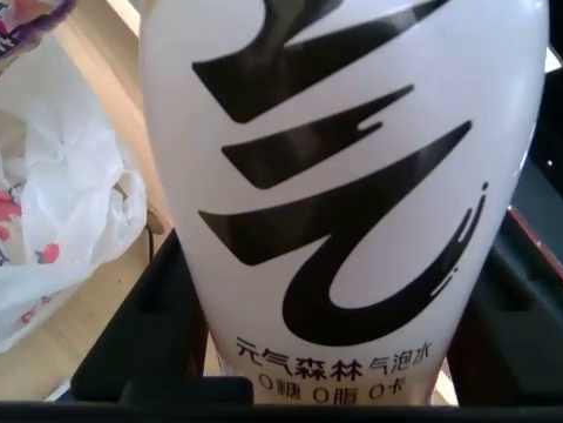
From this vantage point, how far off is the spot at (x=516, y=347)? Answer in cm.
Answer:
7.0
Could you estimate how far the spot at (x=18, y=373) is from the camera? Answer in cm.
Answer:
24.4
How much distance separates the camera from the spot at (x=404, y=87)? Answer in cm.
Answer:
4.9
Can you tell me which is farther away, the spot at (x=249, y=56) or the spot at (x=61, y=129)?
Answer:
spot at (x=61, y=129)
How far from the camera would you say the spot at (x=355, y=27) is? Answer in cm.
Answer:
4.6
